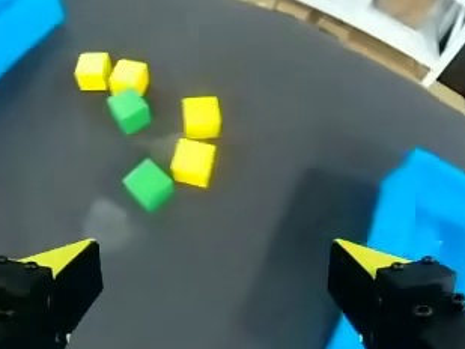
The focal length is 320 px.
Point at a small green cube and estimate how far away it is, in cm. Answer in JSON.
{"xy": [148, 182], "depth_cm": 25.2}
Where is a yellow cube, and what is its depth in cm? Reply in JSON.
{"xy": [191, 166], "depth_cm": 26.3}
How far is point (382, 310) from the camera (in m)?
0.070
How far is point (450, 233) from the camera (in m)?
0.274
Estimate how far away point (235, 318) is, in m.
0.229
